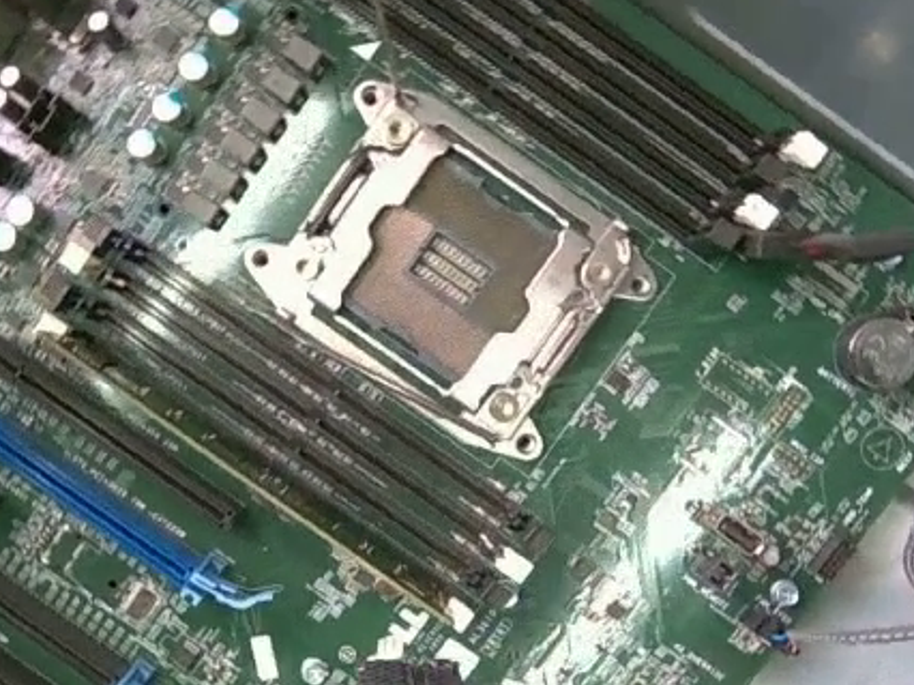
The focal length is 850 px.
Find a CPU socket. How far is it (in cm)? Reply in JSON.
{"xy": [449, 269], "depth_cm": 24.4}
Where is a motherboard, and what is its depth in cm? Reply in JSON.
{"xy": [297, 348], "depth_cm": 24.8}
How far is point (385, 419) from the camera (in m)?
0.244
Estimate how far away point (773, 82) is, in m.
0.231
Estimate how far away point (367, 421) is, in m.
0.245
